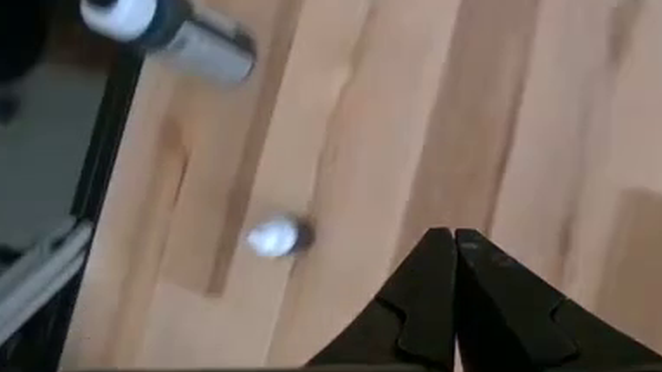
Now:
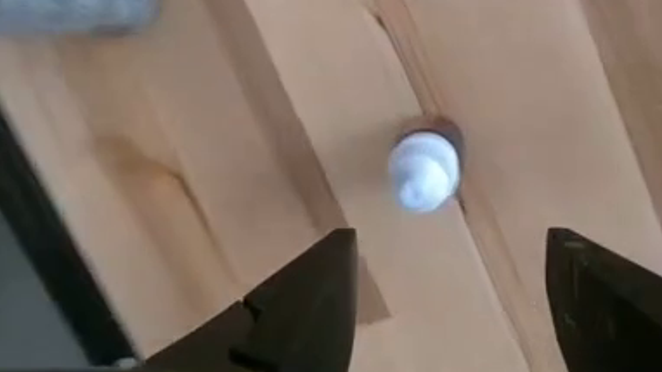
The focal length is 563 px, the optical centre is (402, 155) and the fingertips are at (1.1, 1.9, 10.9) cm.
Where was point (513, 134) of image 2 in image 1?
[336, 253]
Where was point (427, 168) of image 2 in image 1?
[273, 233]
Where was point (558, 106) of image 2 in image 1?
[363, 256]
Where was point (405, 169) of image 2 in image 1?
[264, 227]
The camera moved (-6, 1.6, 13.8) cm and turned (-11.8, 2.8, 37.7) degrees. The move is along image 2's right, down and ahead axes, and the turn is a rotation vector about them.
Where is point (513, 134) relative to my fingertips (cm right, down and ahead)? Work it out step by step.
Same point in image 1: (336, 253)
Lens distortion: small
Without the rotation = (336, 253) rotated by (11.8, -2.8, -37.7) degrees = (348, 172)
Parallax in x = 348 - 513 = -165 px
Pixels from centre = 348 - 402 = -54 px
Depth = (focal length · move right - pixels from centre · move ahead) / parallax = (563 · (-6) - (-54) · 13.8) / (-165) = (-3378 - (-745.2)) / (-165) = -2632.8 / (-165) = 16.0 cm
Right of the camera = (x - centre x) · depth / focal length = (513 - 402) · 16.0 / 563 = 3.2 cm
Down from the camera = (y - centre y) · depth / focal length = (134 - 155) · 16.0 / 563 = -0.6 cm
From the fingertips = (right, down, depth) - fingertips = (3.2, -0.6, 16.0) - (1.1, 1.9, 10.9) = (2.1, -2.5, 5.1) cm
Between the fingers? no
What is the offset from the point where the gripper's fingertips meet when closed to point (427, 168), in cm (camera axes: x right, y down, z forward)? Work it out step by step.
Same point in image 1: (273, 233)
Lens distortion: small
Without the rotation = (273, 233) rotated by (11.8, -2.8, -37.7) degrees = (286, 195)
Parallax in x = 286 - 427 = -141 px
Pixels from centre = 286 - 402 = -116 px
Depth = (focal length · move right - pixels from centre · move ahead) / parallax = (563 · (-6) - (-116) · 13.8) / (-141) = (-3378 - (-1600.8)) / (-141) = -1777.2 / (-141) = 12.6 cm
Right of the camera = (x - centre x) · depth / focal length = (427 - 402) · 12.6 / 563 = 0.6 cm
Down from the camera = (y - centre y) · depth / focal length = (168 - 155) · 12.6 / 563 = 0.3 cm
From the fingertips = (right, down, depth) - fingertips = (0.6, 0.3, 12.6) - (1.1, 1.9, 10.9) = (-0.5, -1.6, 1.7) cm
Between the fingers? no
